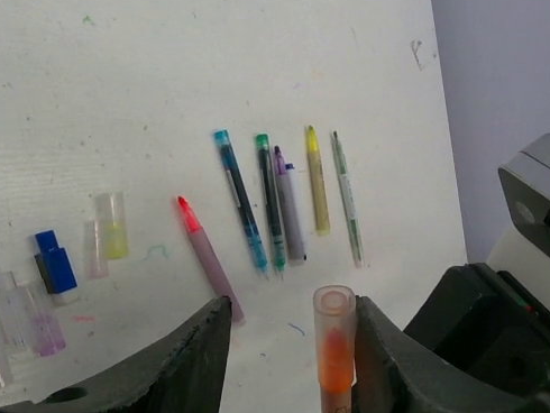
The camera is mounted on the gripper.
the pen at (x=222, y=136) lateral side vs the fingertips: Left.
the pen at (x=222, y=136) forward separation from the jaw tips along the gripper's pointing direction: 0.193 m.
